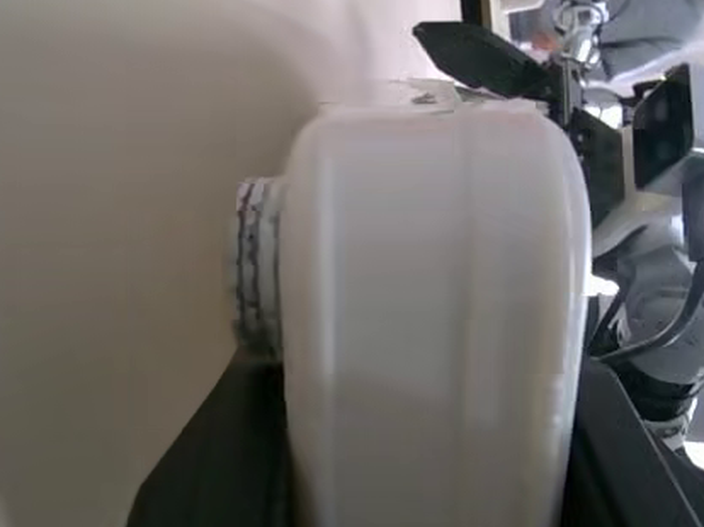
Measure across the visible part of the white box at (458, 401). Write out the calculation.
True span: about 2.7 cm
Endpoints: (286, 401), (575, 401)
Apparent span = 575 - 286 = 289 px
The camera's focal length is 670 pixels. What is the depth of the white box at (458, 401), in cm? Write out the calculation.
Distance = focal length * true span / apparent span = 670 * 2.7 / 289 = 6.3 cm
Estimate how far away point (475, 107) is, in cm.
6.5
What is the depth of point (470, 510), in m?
0.063
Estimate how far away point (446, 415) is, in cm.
6.2
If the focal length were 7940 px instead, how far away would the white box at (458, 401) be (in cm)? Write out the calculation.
Distance = focal length * true span / apparent span = 7940 * 2.7 / 289 = 74.2 cm
